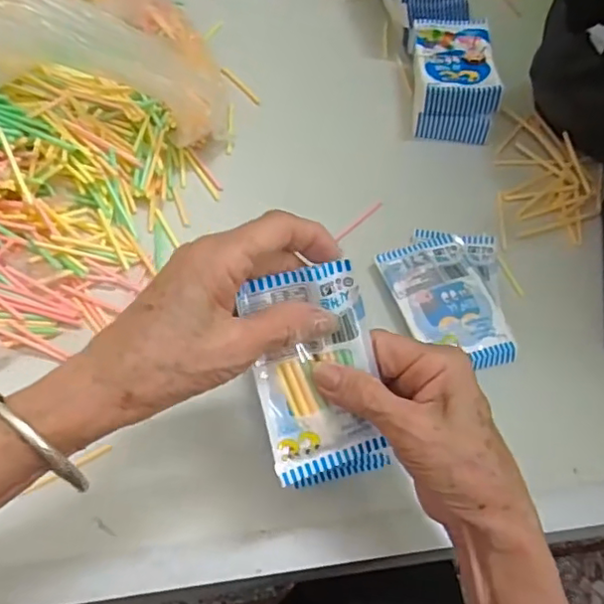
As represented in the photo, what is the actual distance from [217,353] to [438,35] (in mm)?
437

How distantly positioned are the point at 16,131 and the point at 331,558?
0.379 metres

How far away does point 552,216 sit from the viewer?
1.576 feet

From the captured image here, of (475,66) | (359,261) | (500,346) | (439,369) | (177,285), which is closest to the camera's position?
(177,285)

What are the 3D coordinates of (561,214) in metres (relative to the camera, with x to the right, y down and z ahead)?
(0.215, -0.073, 0.481)

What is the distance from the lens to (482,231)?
0.477 meters

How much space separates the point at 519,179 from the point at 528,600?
1.155 ft

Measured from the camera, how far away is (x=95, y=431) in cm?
23.5

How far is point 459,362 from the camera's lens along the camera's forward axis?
28.5cm

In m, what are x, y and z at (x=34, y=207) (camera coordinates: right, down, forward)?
(-0.204, -0.072, 0.444)

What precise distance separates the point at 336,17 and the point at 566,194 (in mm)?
325

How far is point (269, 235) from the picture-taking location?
0.878 feet

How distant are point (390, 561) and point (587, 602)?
2.520ft

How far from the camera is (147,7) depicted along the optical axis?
546 millimetres

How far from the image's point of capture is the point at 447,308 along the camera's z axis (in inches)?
16.46

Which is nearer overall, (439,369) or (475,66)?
(439,369)

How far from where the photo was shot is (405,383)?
11.63 inches

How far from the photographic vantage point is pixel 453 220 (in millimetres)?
486

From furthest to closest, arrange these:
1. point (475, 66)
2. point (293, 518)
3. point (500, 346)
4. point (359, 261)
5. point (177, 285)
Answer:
point (475, 66) → point (359, 261) → point (500, 346) → point (293, 518) → point (177, 285)

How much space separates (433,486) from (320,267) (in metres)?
0.117

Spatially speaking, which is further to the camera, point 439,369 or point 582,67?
point 582,67

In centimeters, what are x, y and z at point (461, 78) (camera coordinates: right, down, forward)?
(14.0, -19.6, 51.1)
